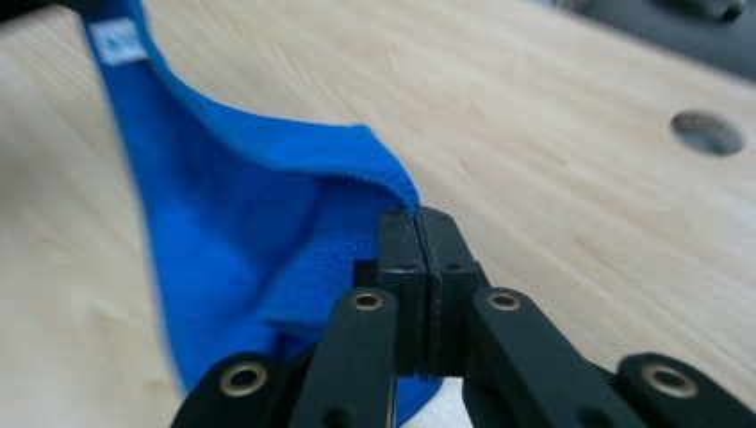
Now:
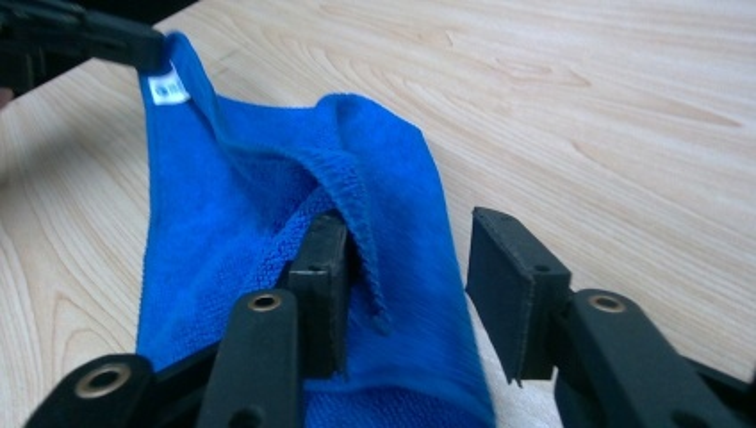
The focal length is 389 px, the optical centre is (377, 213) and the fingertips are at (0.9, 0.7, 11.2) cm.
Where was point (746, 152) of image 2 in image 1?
[565, 183]
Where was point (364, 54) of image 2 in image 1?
[318, 60]
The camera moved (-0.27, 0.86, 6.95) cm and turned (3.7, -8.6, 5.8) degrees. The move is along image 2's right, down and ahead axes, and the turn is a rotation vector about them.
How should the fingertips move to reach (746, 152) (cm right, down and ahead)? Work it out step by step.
Match in image 1: (565, 183)
Lens distortion: small
With the camera's turn undone = (565, 183) rotated by (-3.7, 8.6, -5.8) degrees = (639, 183)
Disparity in x = 639 - 746 = -107 px
Pixels from centre = 639 - 377 = 262 px
Depth = (focal length * move right - pixels from centre * move ahead) / disparity = (389 * (-0.27) - 262 * 6.95) / (-107) = (-105.03 - 1820.9) / (-107) = -1925.93 / (-107) = 18.0 cm
Right of the camera = (x - centre x) * depth / focal length = (746 - 377) * 18.0 / 389 = 17.1 cm
Down from the camera = (y - centre y) * depth / focal length = (152 - 213) * 18.0 / 389 = -2.8 cm
From the fingertips = (right, down, depth) - fingertips = (17.1, -2.8, 18.0) - (0.9, 0.7, 11.2) = (16.2, -3.5, 6.8) cm
Between the fingers? no
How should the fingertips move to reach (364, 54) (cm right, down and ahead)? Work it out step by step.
Match in image 1: (318, 60)
Lens distortion: small
With the camera's turn undone = (318, 60) rotated by (-3.7, 8.6, -5.8) degrees = (364, 94)
Disparity in y = 94 - 54 = 40 px
Pixels from centre = 94 - 213 = -119 px
Depth = (focal length * move down - pixels from centre * move ahead) / disparity = (389 * 0.86 - (-119) * 6.95) / 40 = (334.54 - (-827.05)) / 40 = 1161.59 / 40 = 29.0 cm
Right of the camera = (x - centre x) * depth / focal length = (364 - 377) * 29.0 / 389 = -1.0 cm
Down from the camera = (y - centre y) * depth / focal length = (54 - 213) * 29.0 / 389 = -11.9 cm
From the fingertips = (right, down, depth) - fingertips = (-1.0, -11.9, 29.0) - (0.9, 0.7, 11.2) = (-1.9, -12.6, 17.8) cm
Between the fingers? no
